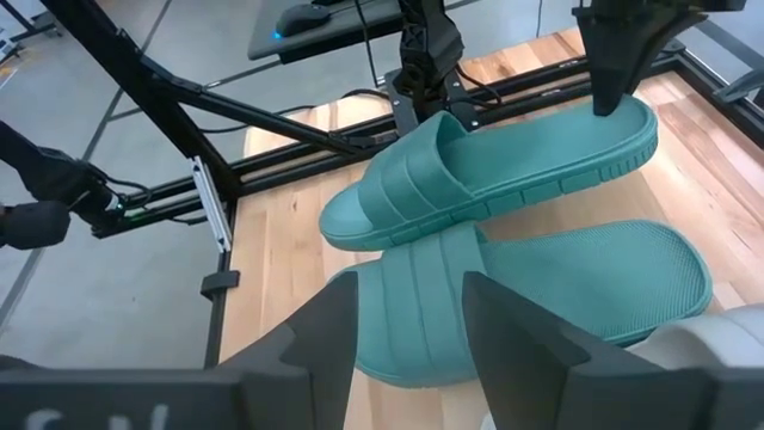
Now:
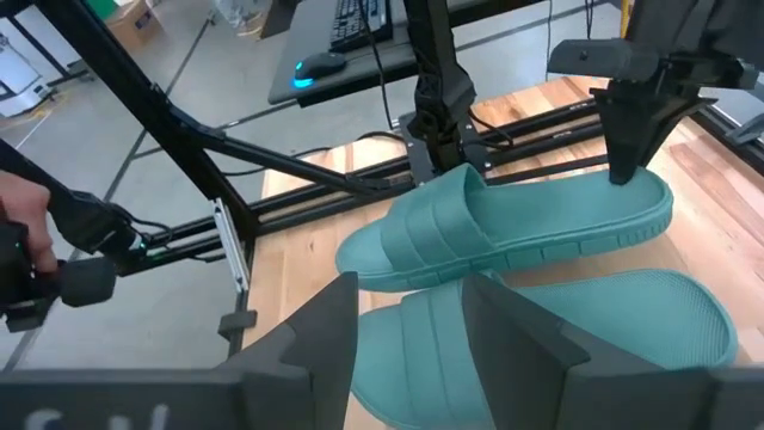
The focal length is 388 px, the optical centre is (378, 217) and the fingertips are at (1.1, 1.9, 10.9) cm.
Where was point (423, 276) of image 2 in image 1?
[404, 231]
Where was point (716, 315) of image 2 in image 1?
[694, 266]
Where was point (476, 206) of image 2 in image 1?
[456, 154]
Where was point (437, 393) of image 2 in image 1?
[418, 343]
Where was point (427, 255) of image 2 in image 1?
[406, 209]
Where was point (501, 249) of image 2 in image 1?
[480, 196]
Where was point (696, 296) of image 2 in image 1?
[676, 247]
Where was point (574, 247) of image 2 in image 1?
[555, 186]
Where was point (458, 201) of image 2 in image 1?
[431, 149]
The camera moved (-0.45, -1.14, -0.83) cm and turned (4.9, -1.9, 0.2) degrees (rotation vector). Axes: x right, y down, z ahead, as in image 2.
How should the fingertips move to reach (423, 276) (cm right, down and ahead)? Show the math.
Same point in image 1: (404, 231)
Lens distortion: small
Without the rotation = (404, 231) rotated by (-4.9, 1.9, -0.2) degrees = (417, 264)
Disparity in y = 264 - 276 = -12 px
Pixels from centre = 264 - 217 = 47 px
Depth = (focal length × move down - pixels from centre × move ahead) / disparity = (388 × (-1.14) - 47 × (-0.83)) / (-12) = (-442.32 - (-39.01)) / (-12) = -403.31 / (-12) = 33.6 cm
Right of the camera = (x - centre x) × depth / focal length = (423 - 378) × 33.6 / 388 = 3.9 cm
Down from the camera = (y - centre y) × depth / focal length = (276 - 217) × 33.6 / 388 = 5.1 cm
From the fingertips = (right, down, depth) - fingertips = (3.9, 5.1, 33.6) - (1.1, 1.9, 10.9) = (2.8, 3.2, 22.7) cm
Between the fingers? no
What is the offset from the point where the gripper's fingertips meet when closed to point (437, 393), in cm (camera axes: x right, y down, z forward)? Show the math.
Same point in image 1: (418, 343)
Lens distortion: small
Without the rotation = (418, 343) rotated by (-4.9, 1.9, -0.2) degrees = (433, 381)
Disparity in y = 381 - 393 = -12 px
Pixels from centre = 381 - 217 = 164 px
Depth = (focal length × move down - pixels from centre × move ahead) / disparity = (388 × (-1.14) - 164 × (-0.83)) / (-12) = (-442.32 - (-136.12)) / (-12) = -306.2 / (-12) = 25.5 cm
Right of the camera = (x - centre x) × depth / focal length = (437 - 378) × 25.5 / 388 = 3.9 cm
Down from the camera = (y - centre y) × depth / focal length = (393 - 217) × 25.5 / 388 = 11.6 cm
From the fingertips = (right, down, depth) - fingertips = (3.9, 11.6, 25.5) - (1.1, 1.9, 10.9) = (2.8, 9.7, 14.6) cm
Between the fingers? no
